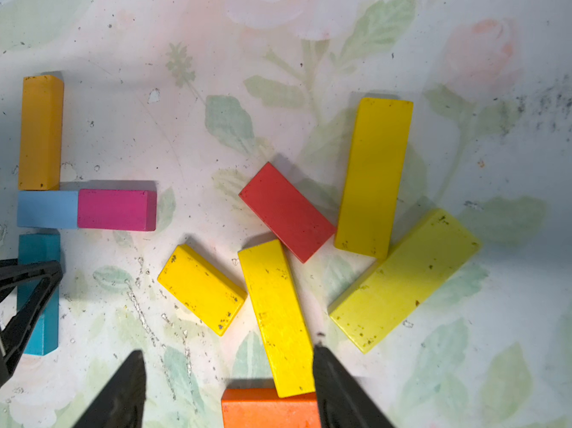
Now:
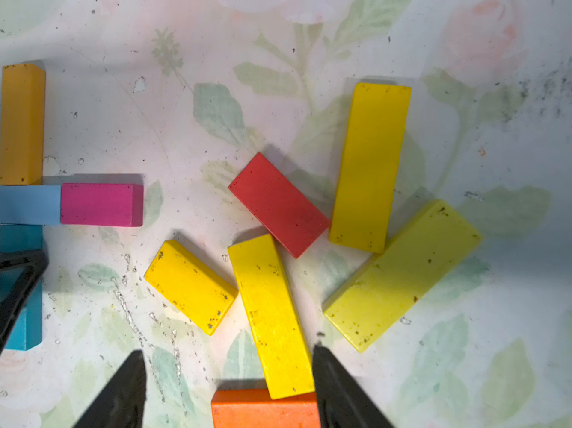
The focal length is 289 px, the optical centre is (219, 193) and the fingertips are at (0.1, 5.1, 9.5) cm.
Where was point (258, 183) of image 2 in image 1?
[267, 191]
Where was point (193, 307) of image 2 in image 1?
[204, 308]
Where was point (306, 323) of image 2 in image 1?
[312, 325]
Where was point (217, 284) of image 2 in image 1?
[228, 286]
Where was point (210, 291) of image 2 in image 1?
[221, 294]
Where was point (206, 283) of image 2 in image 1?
[217, 286]
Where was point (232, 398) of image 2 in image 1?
[241, 396]
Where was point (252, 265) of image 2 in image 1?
[261, 268]
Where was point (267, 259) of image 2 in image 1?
[275, 264]
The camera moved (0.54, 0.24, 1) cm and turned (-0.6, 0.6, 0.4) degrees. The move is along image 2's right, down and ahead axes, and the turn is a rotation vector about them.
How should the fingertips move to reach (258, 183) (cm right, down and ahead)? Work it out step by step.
In image 1: (267, 191)
Lens distortion: small
Corrected for the turn = (267, 191) rotated by (0.6, -0.6, -0.4) degrees = (264, 188)
Parallax in x = 264 − 258 = 6 px, too small to triangulate
Depth ≈ 18.1 cm
Right of the camera = (x − centre x) × depth ÷ focal length = (258 − 219) × 18.1 ÷ 289 = 2.4 cm
Down from the camera = (y − centre y) × depth ÷ focal length = (183 − 193) × 18.1 ÷ 289 = -0.6 cm
From the fingertips = (right, down, depth) − fingertips = (2.4, -0.6, 18.1) − (0.1, 5.1, 9.5) = (2.3, -5.7, 8.6) cm
Is that point where the fingertips would close? no
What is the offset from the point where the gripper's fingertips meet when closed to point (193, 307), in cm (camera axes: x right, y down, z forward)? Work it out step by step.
In image 1: (204, 308)
Lens distortion: small
Corrected for the turn = (204, 308) rotated by (0.6, -0.6, -0.4) degrees = (202, 305)
Parallax in x = 202 − 193 = 9 px, too small to triangulate
Depth ≈ 18.9 cm
Right of the camera ≈ -1.7 cm
Down from the camera ≈ 7.0 cm
From the fingertips = (right, down, depth) − fingertips = (-1.7, 7.0, 18.9) − (0.1, 5.1, 9.5) = (-1.8, 1.9, 9.4) cm
Is that point where the fingertips would close? no
